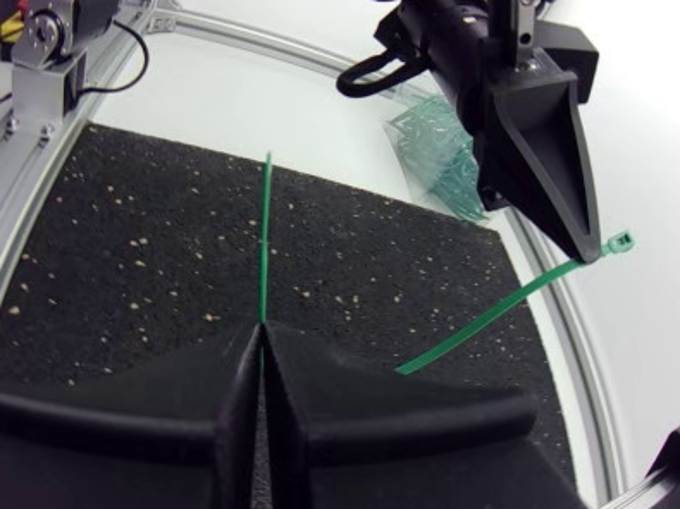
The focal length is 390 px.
The 3D distance between point (x=88, y=423) and point (x=314, y=159) comes to 48.2 centimeters.
The distance from the camera to point (x=119, y=19) minus the distance to point (x=6, y=367) comes out to 27.4 centimeters.
Point (x=88, y=423) is at a depth of 3.3 centimeters.
When point (x=515, y=220) and point (x=327, y=155) are compared by distance to the camera, the closer is point (x=327, y=155).
